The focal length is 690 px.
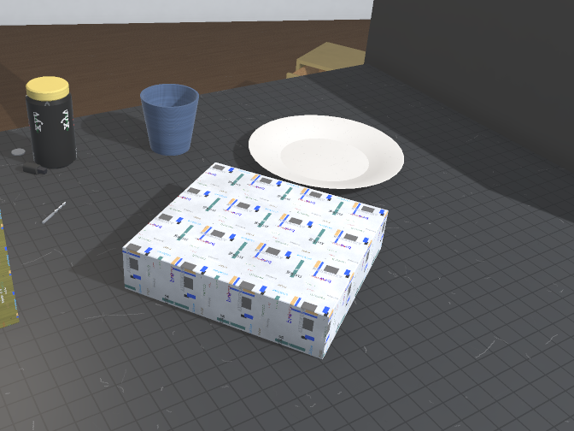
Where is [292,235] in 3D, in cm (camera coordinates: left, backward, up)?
(-0.7, -82.7, -2.4)

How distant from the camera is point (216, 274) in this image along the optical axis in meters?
0.751

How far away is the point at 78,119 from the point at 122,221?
332mm

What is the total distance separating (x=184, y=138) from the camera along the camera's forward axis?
42.58 inches

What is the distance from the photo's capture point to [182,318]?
30.61 inches

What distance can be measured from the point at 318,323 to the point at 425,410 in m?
0.136

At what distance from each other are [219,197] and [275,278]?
174 mm

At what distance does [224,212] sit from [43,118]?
32.7 centimetres

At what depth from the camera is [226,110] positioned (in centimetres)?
125.0

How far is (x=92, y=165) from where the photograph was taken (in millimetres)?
1046

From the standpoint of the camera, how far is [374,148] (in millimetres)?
1149

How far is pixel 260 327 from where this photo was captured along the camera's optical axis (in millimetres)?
756

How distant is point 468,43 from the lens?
1.266 m

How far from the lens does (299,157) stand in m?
1.113

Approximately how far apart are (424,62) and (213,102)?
426 millimetres

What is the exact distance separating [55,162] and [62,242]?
0.189 metres

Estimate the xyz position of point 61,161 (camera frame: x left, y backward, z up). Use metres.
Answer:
(0.339, -1.019, 0.082)

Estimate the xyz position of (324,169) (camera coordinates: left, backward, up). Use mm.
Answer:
(-58, -1087, 72)
